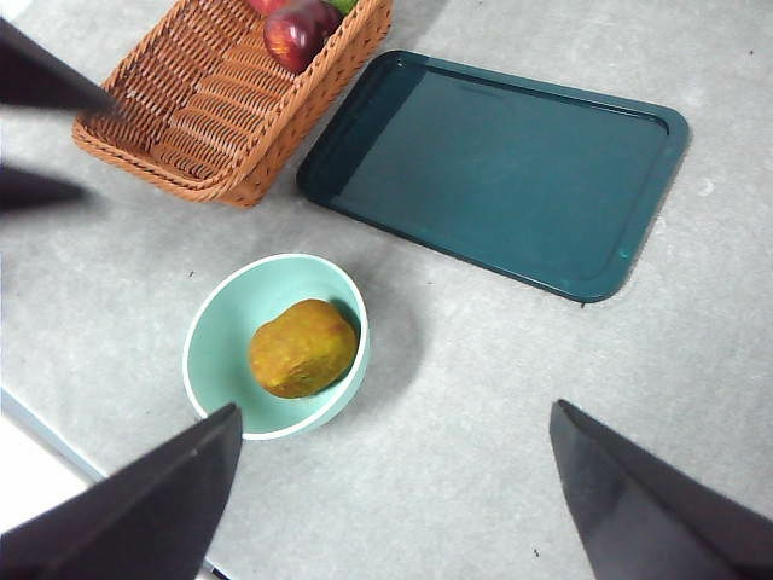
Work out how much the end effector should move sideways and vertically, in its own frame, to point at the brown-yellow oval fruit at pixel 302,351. 5.9 centimetres left, 8.7 centimetres down.
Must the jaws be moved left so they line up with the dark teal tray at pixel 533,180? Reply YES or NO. NO.
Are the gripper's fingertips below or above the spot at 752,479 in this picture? Above.
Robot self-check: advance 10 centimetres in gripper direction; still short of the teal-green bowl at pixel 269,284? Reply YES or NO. YES.
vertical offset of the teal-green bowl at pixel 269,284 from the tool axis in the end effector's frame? 6.2 centimetres down.
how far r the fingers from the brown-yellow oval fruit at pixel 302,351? Approx. 22.3 centimetres.
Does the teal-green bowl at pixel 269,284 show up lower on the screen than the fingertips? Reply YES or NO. NO.
